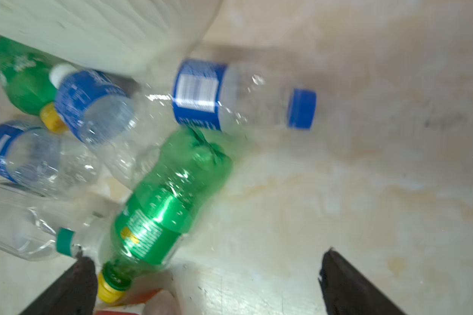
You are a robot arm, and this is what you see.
**Does the bottle at [43, 160] lie to the left of the claw here?
(A) No
(B) Yes**
B

**Does the distance between the blue label at [199, 79] and the gripper's forward line stay within 5 centimetres?
(A) Yes
(B) No**
A

**To be placed on the bottle at [43, 160], does the blue label at [199, 79] have to go down or up in the frame?
(A) down
(B) up**
A

